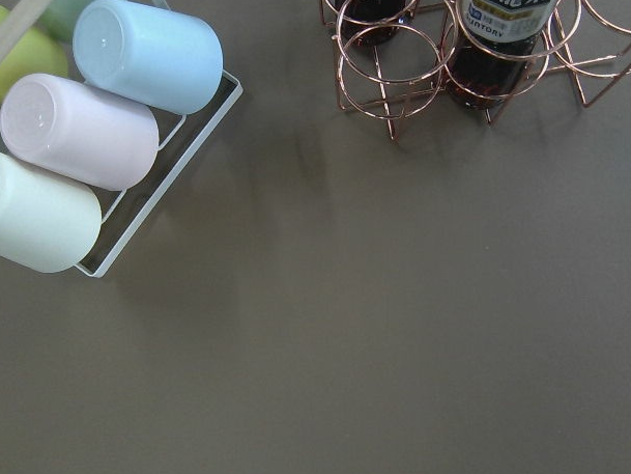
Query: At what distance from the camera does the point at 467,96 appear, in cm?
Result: Depth: 41.8 centimeters.
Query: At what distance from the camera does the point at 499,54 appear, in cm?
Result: About 33.4 centimeters from the camera.
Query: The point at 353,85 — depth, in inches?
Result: I'd estimate 18.0 inches.
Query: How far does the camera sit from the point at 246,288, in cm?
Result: Roughly 43.3 centimeters.
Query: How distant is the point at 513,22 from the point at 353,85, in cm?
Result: Looks like 16.8 centimeters.
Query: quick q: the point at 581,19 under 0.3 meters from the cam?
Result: No.
